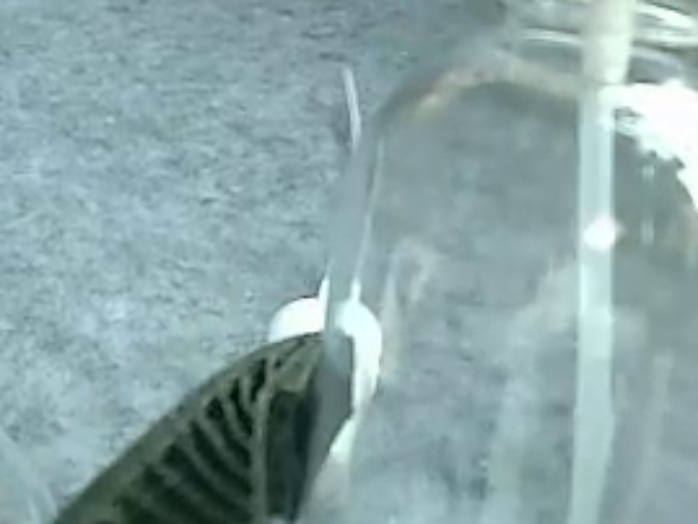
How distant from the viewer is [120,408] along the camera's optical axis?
265mm

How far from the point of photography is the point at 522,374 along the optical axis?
3.92 inches

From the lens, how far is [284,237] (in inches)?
12.09

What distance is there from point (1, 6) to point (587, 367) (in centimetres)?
32.3

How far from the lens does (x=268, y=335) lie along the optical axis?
0.281 metres

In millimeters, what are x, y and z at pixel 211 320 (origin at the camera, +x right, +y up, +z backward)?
(-32, -13, -285)

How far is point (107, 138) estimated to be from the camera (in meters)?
0.334

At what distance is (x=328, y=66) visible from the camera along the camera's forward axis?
1.196 feet

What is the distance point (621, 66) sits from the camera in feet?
0.303

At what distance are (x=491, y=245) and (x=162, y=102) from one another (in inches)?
10.33

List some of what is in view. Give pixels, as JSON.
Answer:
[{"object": "clear plastic bottle", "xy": [541, 252]}]

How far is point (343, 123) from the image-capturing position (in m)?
0.343

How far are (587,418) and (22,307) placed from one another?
0.688ft

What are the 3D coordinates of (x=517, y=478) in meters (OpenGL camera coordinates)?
(0.015, -0.019, -0.103)
